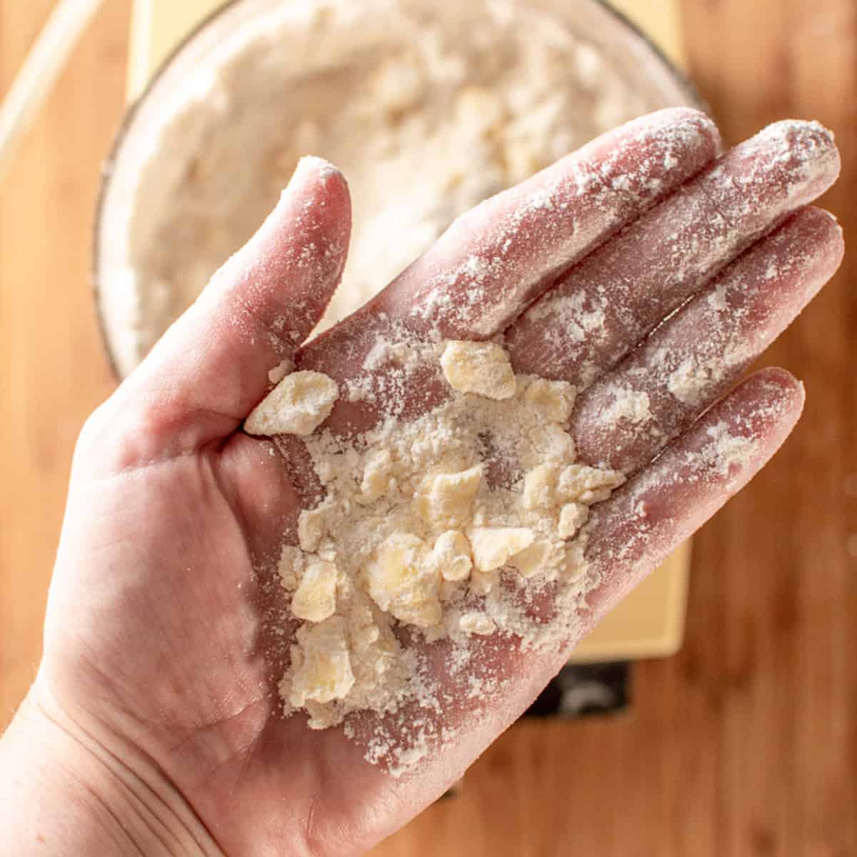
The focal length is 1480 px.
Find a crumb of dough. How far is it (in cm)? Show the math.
Location: (294, 406)
Edge pixels: (245, 430), (336, 384)
Size in pixels = √((336 − 245)² + (430 − 384)²) = 102 px
Actual size ≈ 2.0 cm
Depth = focal length × actual size ÷ size in pixels = 1480 × 2.0 ÷ 102 = 29.0 cm
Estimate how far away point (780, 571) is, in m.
0.389
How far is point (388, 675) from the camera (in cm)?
29.1
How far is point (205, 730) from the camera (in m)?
0.284
